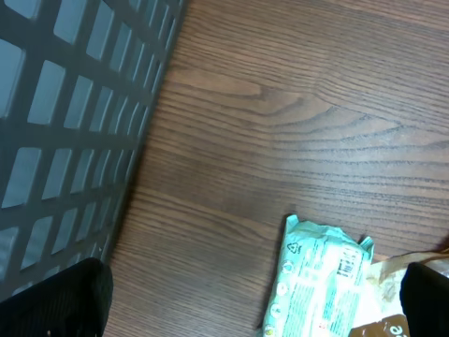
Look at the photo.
1. How far above or below the gripper's pointing line is the grey basket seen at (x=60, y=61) in the wrist camera image? Answer in millimeters. Digits only. Count up as positive.
+57
2. The teal packet is to the right of the end effector, true? Answer yes or no.
yes
3. What is the depth gap between the gripper fingertips and the teal packet, along the approach direction only? Answer in millimeters. Digits only.
126
4. How much more must the gripper move forward for its fingers to be level with the grey basket? Answer in millimeters. Digits only.
67
5. Operator check: the grey basket left or right of TCP?
left
